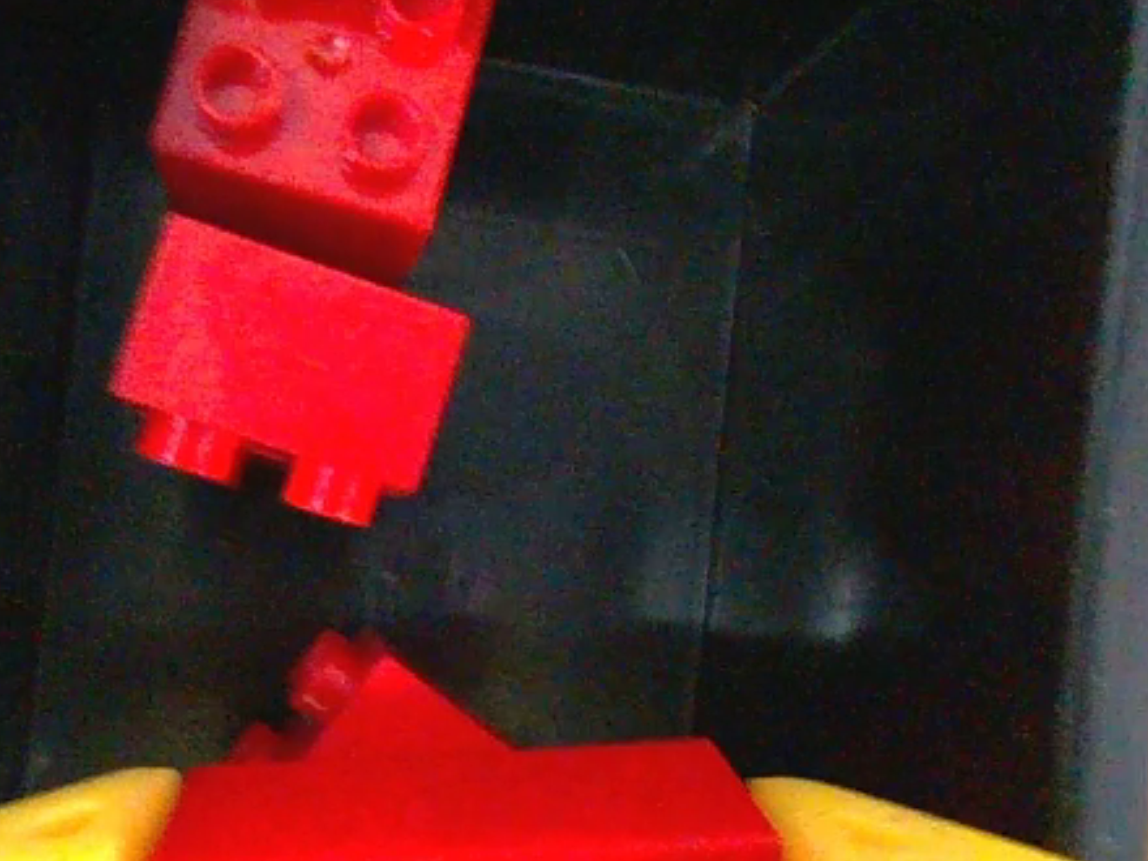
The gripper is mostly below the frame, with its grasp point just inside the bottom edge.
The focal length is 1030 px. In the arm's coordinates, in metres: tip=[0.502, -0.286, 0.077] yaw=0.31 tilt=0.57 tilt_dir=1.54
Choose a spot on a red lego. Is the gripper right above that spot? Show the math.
Red lego: pixel (311, 113)
Where the gripper would land: (465, 830)
Gap right in the picture ≈ -0.014 m
Gap up in the picture ≈ 0.074 m
Picture right, in the arm's axes = (cos(yaw), sin(yaw)) = (cos(0.31), sin(0.31)) = (0.952, 0.305)
Picture up, in the arm's axes = (-sin(yaw), cos(yaw)) = (-0.305, 0.952)
Move = gap right × picture right + gap up × picture up = -0.014 × (0.952, 0.305) + 0.074 × (-0.305, 0.952) = (-0.036, 0.066) m
Target = tip + move = (0.502, -0.286) + (-0.036, 0.066) = (0.466, -0.220) m
Distance to move = √((-0.036)² + 0.066²) = 0.075 m
Lined up (within 0.02 m)? 0.075 ≥ 0.02, so no
